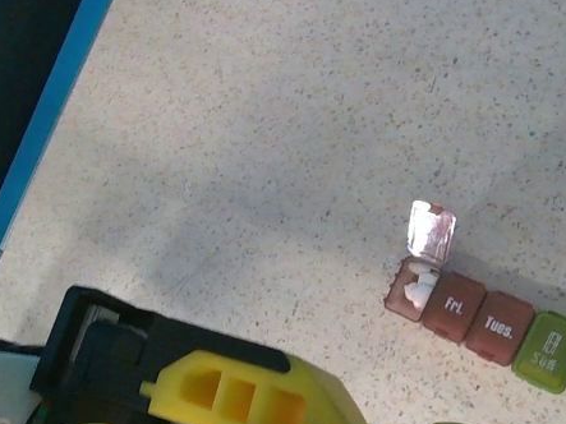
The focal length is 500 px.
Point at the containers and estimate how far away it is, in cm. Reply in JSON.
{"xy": [488, 316], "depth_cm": 29.5}
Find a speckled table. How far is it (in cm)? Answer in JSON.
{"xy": [364, 105], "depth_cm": 39.0}
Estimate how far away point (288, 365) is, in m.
0.129
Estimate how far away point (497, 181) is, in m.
0.328
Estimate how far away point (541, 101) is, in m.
0.322
